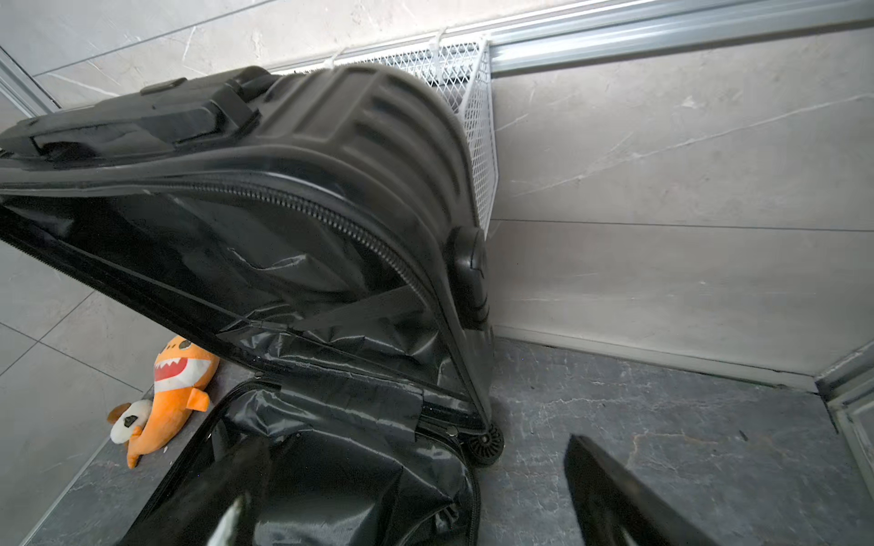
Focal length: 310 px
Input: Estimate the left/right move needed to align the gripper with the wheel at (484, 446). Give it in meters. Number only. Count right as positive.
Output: 0.078
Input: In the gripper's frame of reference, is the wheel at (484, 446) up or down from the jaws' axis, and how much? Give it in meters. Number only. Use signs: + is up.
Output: -0.288
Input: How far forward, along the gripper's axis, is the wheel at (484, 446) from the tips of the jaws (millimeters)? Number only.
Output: 208
